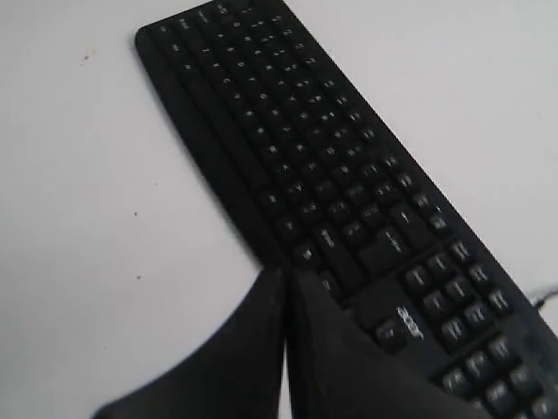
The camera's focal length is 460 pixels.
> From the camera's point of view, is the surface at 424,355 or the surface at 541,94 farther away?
In this photo, of the surface at 541,94 and the surface at 424,355, the more distant one is the surface at 541,94.
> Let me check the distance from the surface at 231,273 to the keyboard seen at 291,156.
The 3D distance between the surface at 231,273 and the keyboard seen at 291,156 comes to 3.9 inches.
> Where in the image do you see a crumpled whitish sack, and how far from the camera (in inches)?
I'd need a view that shows the crumpled whitish sack, and this one doesn't.
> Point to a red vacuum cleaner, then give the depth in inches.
There isn't a red vacuum cleaner in this view.
